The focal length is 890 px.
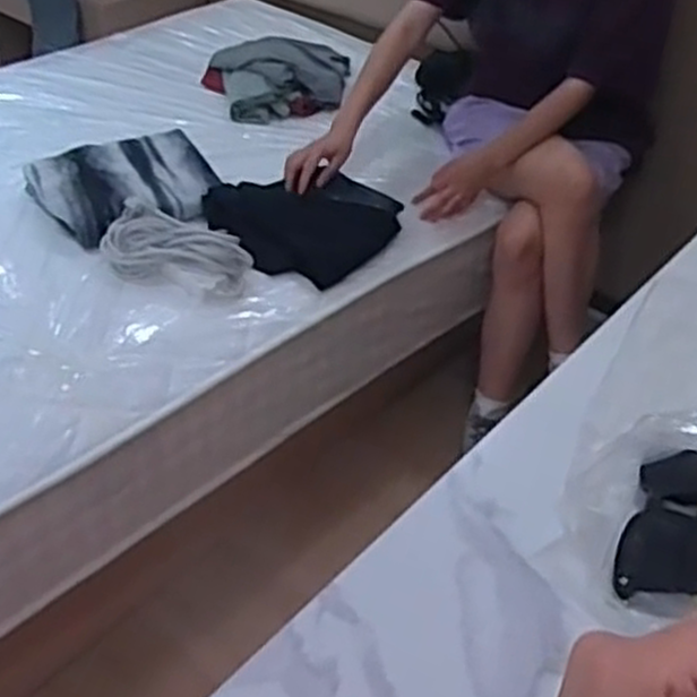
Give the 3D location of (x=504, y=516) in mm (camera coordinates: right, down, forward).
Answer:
(99, 107, 575)

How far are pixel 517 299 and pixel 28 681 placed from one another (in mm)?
1093

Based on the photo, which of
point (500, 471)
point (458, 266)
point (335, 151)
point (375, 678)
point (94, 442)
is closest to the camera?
point (375, 678)

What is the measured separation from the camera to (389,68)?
1703 mm

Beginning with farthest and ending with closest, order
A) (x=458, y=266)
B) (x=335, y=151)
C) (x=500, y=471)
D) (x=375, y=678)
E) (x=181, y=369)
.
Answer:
(x=458, y=266)
(x=335, y=151)
(x=181, y=369)
(x=500, y=471)
(x=375, y=678)

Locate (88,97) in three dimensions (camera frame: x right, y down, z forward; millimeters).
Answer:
(-589, -567, 1973)

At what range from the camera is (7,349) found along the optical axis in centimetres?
129.7

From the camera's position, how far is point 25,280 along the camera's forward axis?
1.42 meters

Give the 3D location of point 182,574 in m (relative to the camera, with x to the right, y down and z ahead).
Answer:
(-0.300, 0.405, 1.584)

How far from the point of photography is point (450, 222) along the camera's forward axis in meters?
1.72

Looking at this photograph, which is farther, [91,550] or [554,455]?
[91,550]

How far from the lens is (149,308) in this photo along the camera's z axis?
1.38 m

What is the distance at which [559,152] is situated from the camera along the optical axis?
165.0 centimetres

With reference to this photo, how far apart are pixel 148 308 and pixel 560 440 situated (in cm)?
89.7

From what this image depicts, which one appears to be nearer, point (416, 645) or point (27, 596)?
point (416, 645)

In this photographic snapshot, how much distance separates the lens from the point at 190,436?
133.7cm

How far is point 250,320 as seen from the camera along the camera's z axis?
4.588 ft

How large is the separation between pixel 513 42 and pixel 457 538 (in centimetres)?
143.6

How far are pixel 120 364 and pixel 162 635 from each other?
56.1 centimetres

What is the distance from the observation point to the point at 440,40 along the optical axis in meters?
2.13

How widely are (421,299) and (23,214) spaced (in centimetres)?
76.0

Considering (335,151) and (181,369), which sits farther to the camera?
(335,151)

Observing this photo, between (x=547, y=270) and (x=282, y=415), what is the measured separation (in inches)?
22.81
